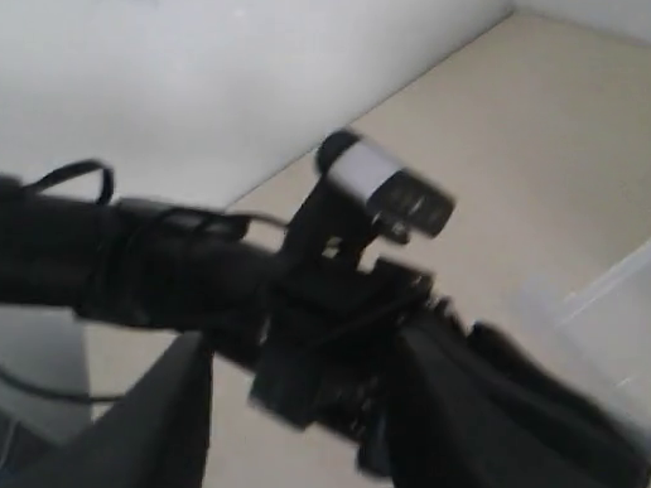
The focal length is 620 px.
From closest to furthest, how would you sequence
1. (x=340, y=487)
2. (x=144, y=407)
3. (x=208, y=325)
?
(x=144, y=407)
(x=208, y=325)
(x=340, y=487)

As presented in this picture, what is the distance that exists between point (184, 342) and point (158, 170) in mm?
631

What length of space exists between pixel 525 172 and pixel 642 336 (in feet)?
0.678

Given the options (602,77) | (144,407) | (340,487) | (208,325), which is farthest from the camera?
(602,77)

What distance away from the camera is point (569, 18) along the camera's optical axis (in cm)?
75.0

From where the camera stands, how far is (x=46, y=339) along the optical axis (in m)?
0.782

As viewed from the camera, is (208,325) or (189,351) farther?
(208,325)

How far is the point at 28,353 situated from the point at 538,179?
0.637 metres

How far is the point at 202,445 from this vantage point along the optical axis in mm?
112

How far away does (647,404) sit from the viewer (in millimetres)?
403

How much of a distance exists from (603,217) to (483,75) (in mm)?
292

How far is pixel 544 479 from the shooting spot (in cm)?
7.3

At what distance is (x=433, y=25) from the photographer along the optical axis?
79.3 centimetres

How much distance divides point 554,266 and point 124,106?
454 mm

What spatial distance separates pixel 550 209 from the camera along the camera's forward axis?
1.799ft

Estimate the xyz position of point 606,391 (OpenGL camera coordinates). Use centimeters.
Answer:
(18.2, -9.5, -42.0)

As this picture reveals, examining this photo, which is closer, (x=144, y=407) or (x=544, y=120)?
(x=144, y=407)

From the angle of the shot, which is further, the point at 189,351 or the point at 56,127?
the point at 56,127

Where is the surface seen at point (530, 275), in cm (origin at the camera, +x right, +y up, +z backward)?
(16.4, -2.5, -51.0)

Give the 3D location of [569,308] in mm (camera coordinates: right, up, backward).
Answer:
(181, -47, -475)

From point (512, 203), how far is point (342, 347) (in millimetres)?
362

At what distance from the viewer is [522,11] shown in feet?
2.642

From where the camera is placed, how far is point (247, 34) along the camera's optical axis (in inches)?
26.61
